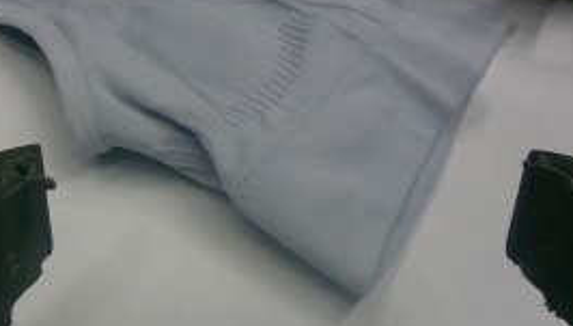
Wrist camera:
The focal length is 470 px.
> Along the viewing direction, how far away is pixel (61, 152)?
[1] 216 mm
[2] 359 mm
[1] 216 mm
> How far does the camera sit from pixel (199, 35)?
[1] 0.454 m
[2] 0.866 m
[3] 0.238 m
[3] 0.238 m
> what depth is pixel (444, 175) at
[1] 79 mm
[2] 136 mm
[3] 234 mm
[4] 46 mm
[3] 234 mm
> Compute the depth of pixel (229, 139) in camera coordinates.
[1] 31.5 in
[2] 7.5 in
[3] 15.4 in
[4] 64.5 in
[2] 7.5 in
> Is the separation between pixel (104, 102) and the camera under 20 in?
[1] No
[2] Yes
[2] Yes
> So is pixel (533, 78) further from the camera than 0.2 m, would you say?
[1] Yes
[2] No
[1] Yes
